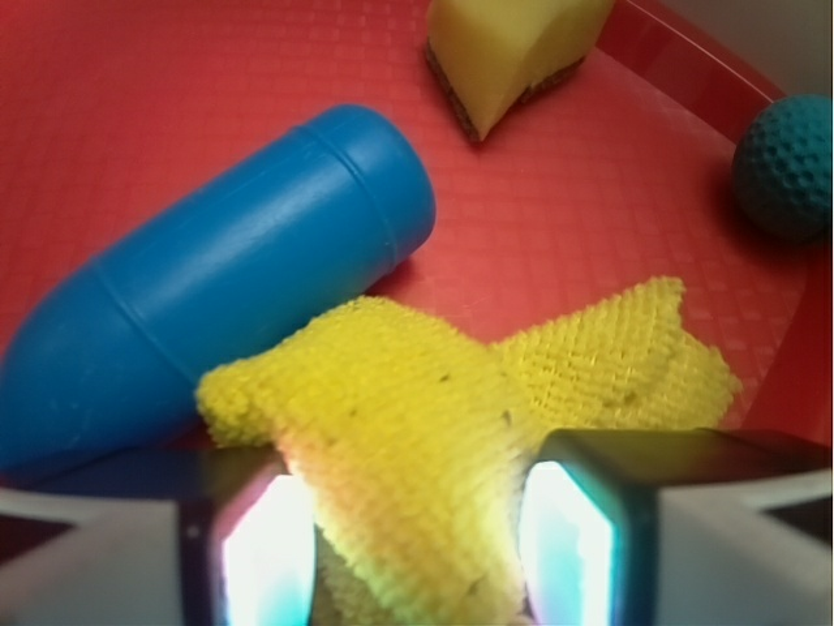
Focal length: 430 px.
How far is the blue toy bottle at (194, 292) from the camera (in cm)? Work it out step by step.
Real size ≈ 2.7 cm
Endpoints: (142, 227), (244, 356)
Size in pixels = √((244 − 142)² + (356 − 227)²) = 164 px
Distance = focal length × real size / size in pixels = 430 × 2.7 / 164 = 7.1 cm
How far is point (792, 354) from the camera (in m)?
0.101
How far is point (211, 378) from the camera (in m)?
0.067
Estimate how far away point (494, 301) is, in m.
0.104
